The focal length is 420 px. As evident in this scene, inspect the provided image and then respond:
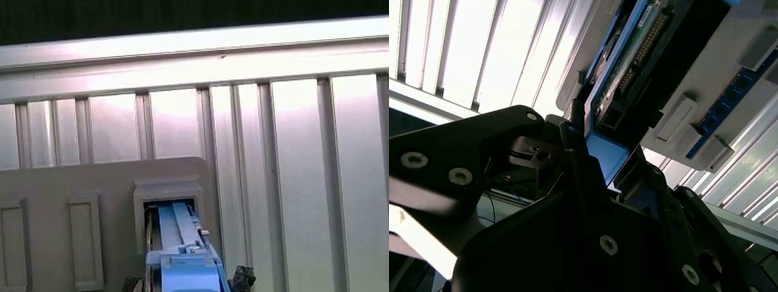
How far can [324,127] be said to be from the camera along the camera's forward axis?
281mm

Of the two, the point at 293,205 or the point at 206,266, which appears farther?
the point at 293,205

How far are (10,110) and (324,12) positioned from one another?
101.7 cm

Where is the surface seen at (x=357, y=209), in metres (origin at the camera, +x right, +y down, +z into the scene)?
(0.106, 0.041, 0.286)

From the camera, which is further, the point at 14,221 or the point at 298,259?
the point at 298,259

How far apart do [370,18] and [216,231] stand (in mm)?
172

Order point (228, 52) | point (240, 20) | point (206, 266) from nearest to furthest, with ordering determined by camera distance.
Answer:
point (206, 266) → point (228, 52) → point (240, 20)

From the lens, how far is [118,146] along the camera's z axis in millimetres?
268

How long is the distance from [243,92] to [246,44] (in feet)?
0.102

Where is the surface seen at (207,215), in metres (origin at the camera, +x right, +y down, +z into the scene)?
(0.008, 0.043, 0.269)

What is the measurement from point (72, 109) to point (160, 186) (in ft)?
0.253

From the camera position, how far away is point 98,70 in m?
0.265

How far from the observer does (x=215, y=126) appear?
0.274 m

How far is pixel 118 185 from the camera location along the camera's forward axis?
0.261m

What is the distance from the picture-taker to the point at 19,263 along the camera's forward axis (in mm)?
251

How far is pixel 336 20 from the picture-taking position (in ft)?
0.908

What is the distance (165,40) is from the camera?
0.267 m

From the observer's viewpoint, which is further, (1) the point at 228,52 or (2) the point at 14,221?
(1) the point at 228,52

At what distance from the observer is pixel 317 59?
27.8 cm

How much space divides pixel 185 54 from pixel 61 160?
10.5 centimetres

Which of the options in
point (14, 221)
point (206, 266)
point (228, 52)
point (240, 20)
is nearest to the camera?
point (206, 266)

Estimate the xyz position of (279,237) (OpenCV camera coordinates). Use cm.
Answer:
(5.5, 5.9, 28.2)
